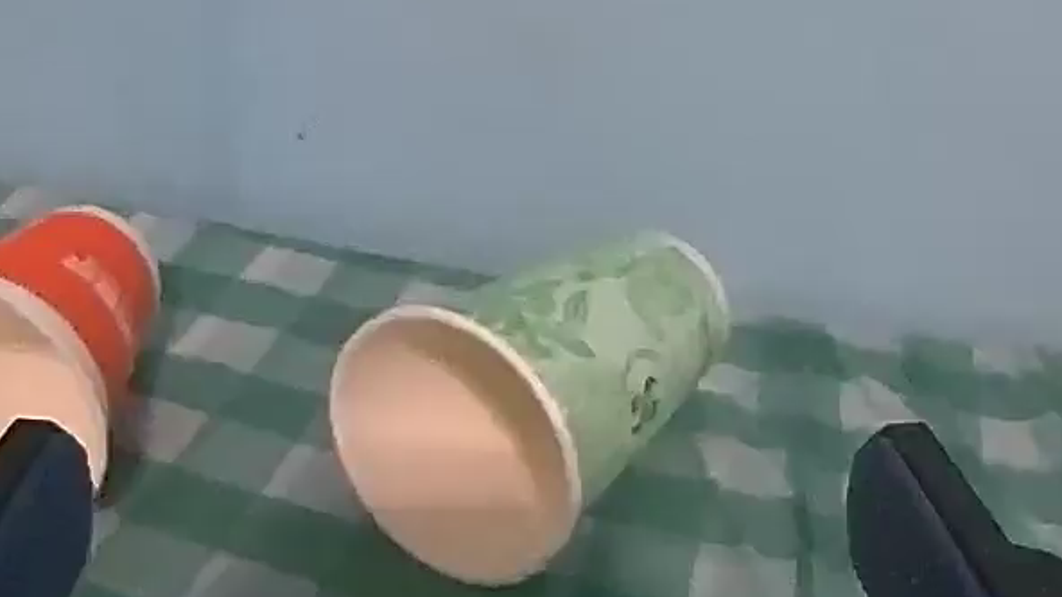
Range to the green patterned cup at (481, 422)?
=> About 32.2 cm.
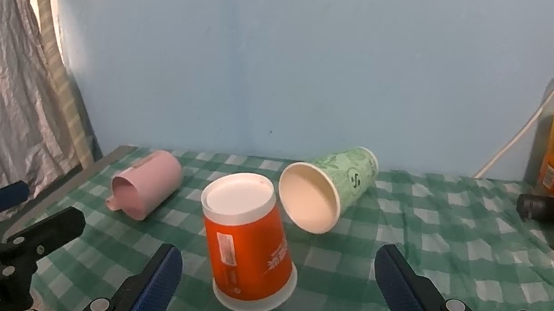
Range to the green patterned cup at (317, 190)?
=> About 33.1 cm.
